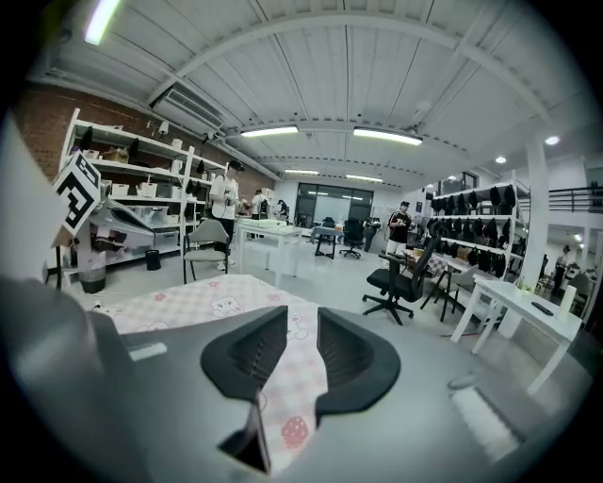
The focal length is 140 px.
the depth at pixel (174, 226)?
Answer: approximately 1.955 meters
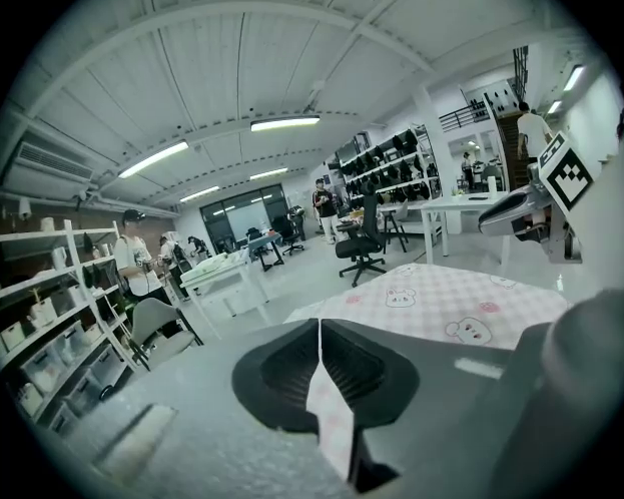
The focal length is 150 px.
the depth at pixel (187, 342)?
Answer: approximately 0.808 meters
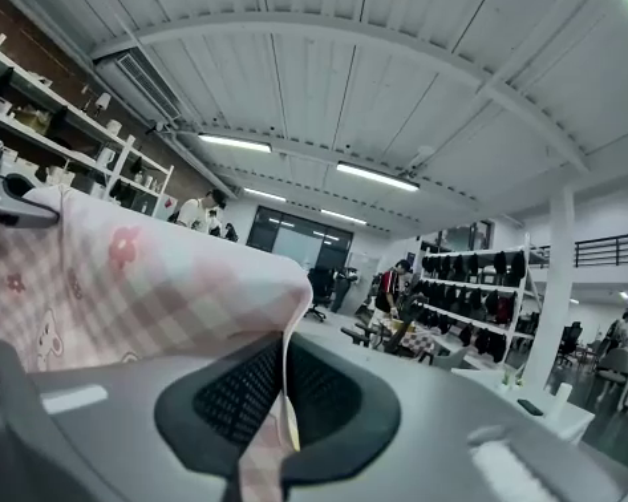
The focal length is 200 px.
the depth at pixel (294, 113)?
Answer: approximately 2.156 meters
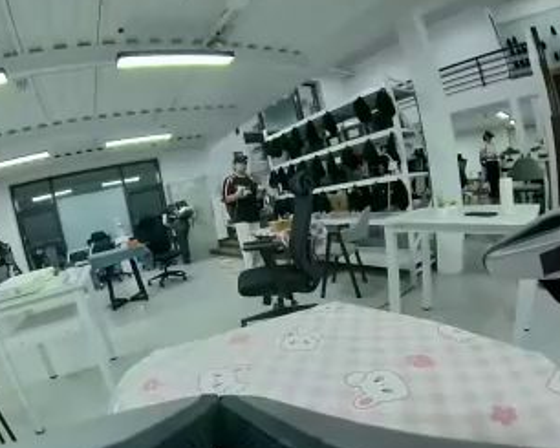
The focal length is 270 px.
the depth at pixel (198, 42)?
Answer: approximately 2.511 meters
